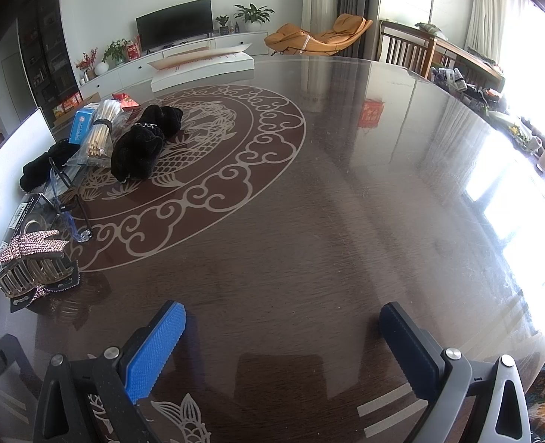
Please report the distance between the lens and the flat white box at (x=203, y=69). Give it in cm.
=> 35.6 cm from the camera.
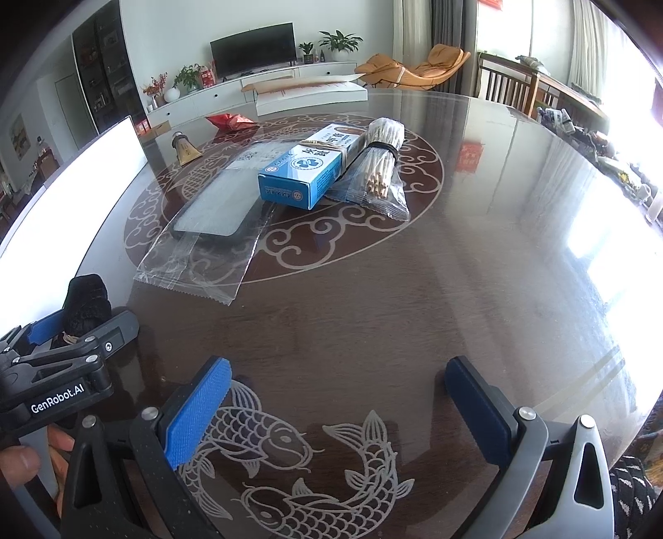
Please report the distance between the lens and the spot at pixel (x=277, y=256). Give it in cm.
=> 16.2 cm from the camera.
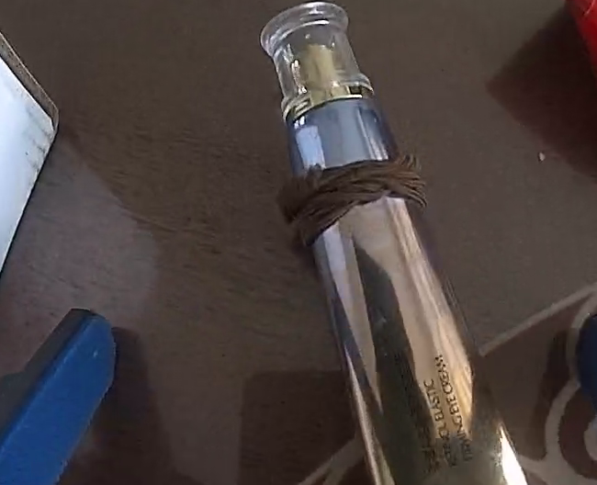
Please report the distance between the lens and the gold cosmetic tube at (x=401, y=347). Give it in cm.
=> 10.1 cm from the camera.
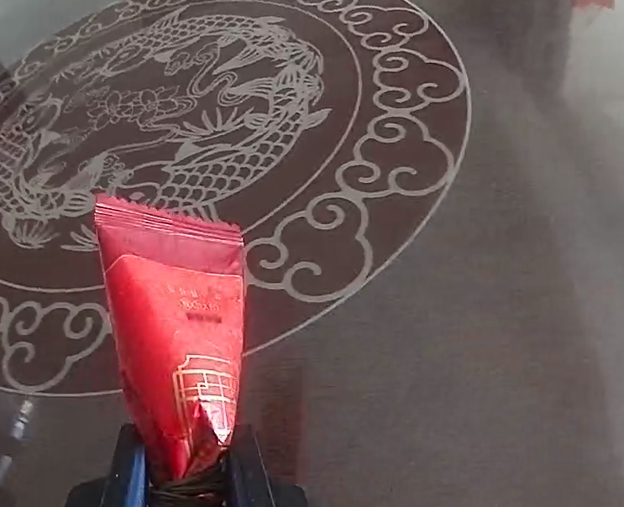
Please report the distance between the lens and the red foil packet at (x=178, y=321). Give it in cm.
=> 11.7 cm from the camera.
